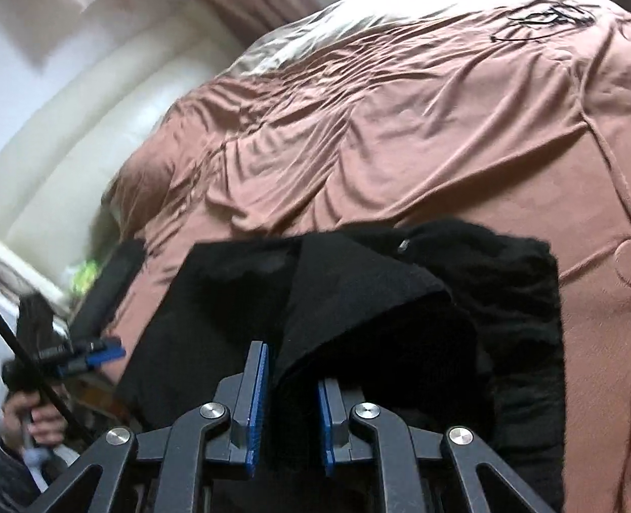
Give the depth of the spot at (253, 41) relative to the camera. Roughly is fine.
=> 141 centimetres
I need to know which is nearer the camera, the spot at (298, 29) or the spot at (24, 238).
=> the spot at (24, 238)
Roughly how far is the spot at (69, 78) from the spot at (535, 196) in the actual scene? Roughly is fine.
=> 155 centimetres
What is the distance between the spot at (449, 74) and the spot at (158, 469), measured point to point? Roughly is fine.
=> 61 centimetres
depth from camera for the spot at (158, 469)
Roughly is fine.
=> 6 centimetres
